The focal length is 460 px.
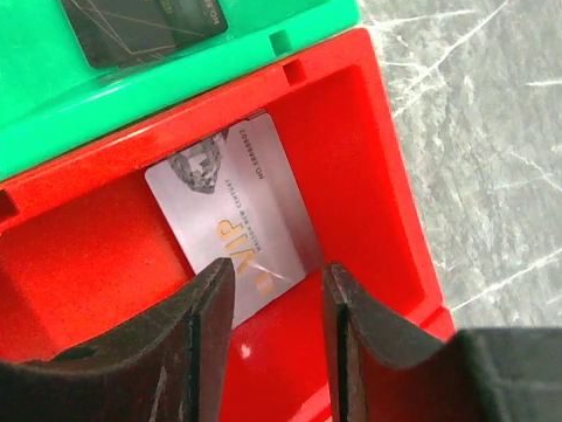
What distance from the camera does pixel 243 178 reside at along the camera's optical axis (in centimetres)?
21.5

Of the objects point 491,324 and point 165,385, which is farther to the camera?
point 491,324

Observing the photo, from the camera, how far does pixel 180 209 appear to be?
201mm

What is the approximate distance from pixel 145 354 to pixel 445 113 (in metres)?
0.273

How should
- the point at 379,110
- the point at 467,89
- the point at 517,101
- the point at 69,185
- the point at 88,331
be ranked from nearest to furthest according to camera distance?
1. the point at 69,185
2. the point at 379,110
3. the point at 88,331
4. the point at 467,89
5. the point at 517,101

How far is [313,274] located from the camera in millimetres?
243

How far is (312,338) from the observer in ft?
0.642

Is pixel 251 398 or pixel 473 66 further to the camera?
pixel 473 66

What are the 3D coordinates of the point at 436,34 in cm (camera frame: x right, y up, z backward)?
(9.7, 11.1, -28.4)

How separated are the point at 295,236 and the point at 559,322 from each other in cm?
31.5

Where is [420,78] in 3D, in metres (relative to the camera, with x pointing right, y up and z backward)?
(0.086, 0.082, -0.281)

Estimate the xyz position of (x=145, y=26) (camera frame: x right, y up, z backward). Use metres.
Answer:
(-0.056, 0.076, -0.191)

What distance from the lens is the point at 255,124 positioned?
21.5cm

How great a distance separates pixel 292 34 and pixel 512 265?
0.979ft

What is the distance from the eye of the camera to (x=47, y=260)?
0.184 meters

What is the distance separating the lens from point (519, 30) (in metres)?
0.327

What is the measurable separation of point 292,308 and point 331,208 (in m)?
0.052

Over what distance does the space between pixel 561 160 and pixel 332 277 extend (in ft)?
1.125

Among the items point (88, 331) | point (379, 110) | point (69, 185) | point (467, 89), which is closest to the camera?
point (69, 185)

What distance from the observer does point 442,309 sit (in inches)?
7.69

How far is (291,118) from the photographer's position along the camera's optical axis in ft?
0.670

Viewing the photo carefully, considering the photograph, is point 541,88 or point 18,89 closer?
point 18,89

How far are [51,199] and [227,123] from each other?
0.167 feet
